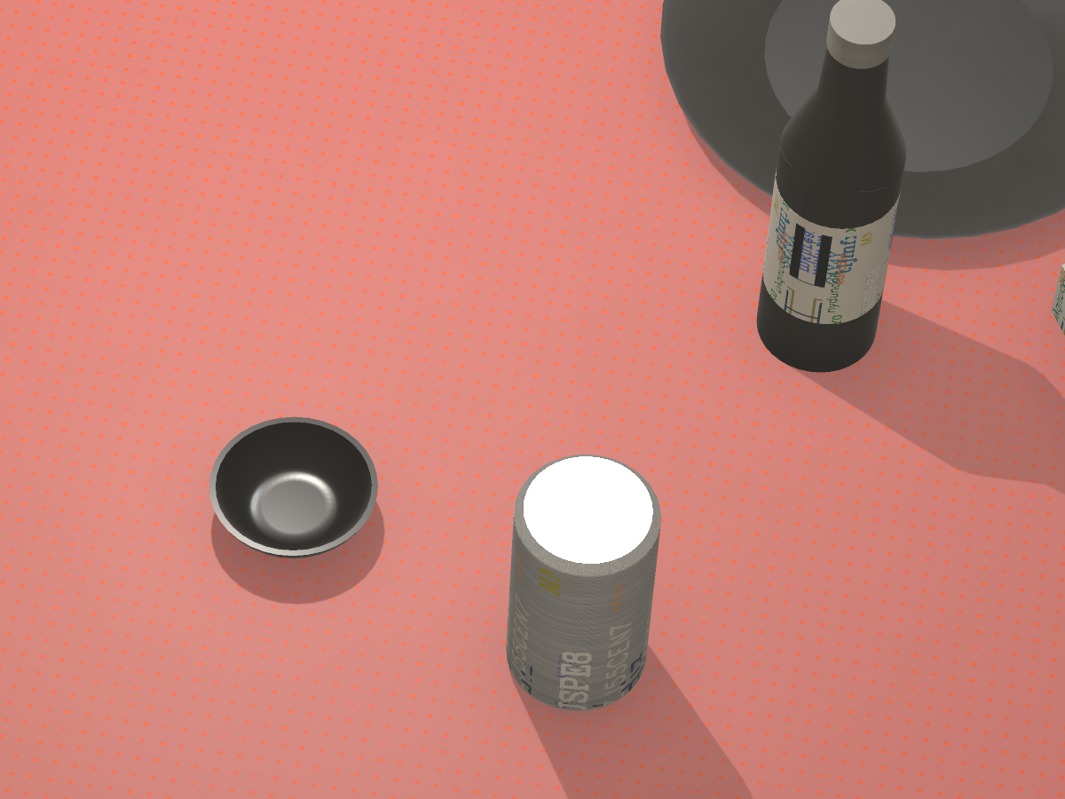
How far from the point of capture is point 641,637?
1946 mm

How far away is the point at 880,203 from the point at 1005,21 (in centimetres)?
27.0

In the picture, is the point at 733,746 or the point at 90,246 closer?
the point at 733,746

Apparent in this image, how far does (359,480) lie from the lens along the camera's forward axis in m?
2.029

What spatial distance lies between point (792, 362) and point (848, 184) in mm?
143

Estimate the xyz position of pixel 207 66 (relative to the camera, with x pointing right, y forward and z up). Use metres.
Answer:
(-0.169, 2.195, 0.173)

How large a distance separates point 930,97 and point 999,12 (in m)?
0.071

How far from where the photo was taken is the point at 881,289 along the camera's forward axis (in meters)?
2.068

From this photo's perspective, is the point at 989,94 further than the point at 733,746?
Yes

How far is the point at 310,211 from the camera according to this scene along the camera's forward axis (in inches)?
84.30

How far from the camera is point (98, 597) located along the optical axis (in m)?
2.001

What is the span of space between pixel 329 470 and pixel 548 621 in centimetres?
17.7

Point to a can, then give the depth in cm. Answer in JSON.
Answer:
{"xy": [581, 581], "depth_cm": 188.1}

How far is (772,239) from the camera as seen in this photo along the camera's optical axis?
2.042m

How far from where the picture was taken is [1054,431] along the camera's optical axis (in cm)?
207.8

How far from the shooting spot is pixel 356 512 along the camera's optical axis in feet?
6.631

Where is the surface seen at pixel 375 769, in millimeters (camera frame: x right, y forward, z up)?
(-72, 1951, -170)
